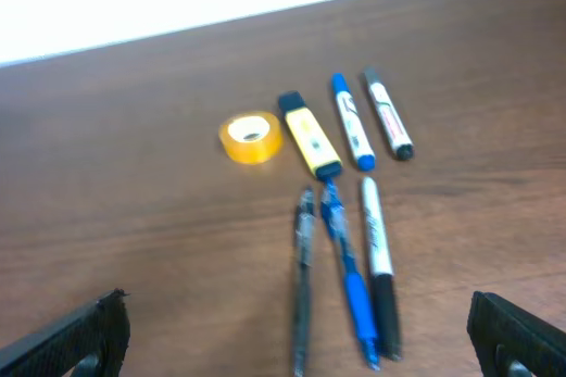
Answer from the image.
Operator: how wide would u say the yellow highlighter at [316, 148] is
(in centimetres) Number only.
Robot: 2.6
Operator: Check whether the width of the yellow tape roll at [251, 132] is under 2cm.
Robot: no
Operator: What's the distance between the blue pen at [332, 209] and the yellow tape roll at [251, 132] (centimetres)? Number only.
Robot: 11.5
